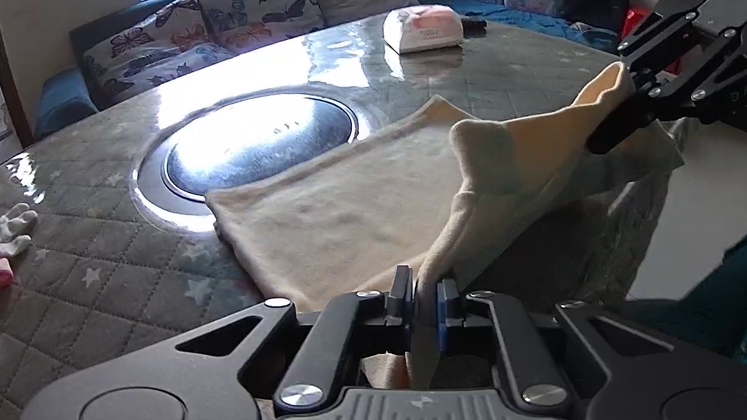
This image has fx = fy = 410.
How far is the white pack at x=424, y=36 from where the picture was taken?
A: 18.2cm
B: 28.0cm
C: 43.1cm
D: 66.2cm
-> D: 66.2cm
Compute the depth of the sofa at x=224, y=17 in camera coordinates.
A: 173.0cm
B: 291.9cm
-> A: 173.0cm
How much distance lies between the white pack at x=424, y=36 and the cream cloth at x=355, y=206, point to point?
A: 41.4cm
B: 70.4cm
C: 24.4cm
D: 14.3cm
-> A: 41.4cm
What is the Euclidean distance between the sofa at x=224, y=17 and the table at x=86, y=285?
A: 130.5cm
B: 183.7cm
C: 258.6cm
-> B: 183.7cm
